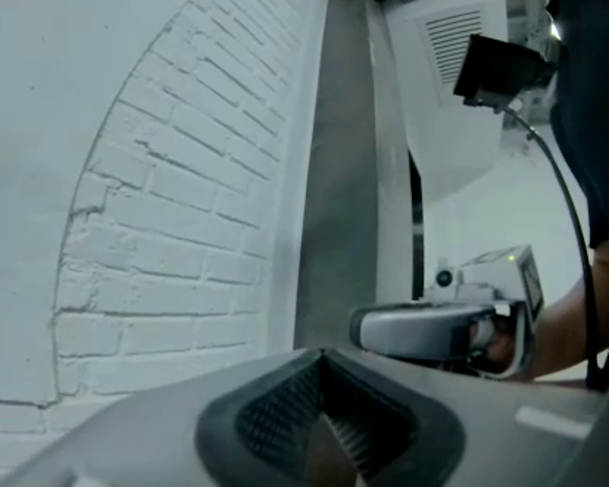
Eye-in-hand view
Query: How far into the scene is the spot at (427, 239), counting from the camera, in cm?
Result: 247.2
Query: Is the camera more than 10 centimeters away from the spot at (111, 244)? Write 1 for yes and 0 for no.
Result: 1
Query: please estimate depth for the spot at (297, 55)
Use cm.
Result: 61.7
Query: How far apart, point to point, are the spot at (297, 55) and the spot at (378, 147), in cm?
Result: 47.9
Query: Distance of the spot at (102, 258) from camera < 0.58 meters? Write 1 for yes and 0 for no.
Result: 1
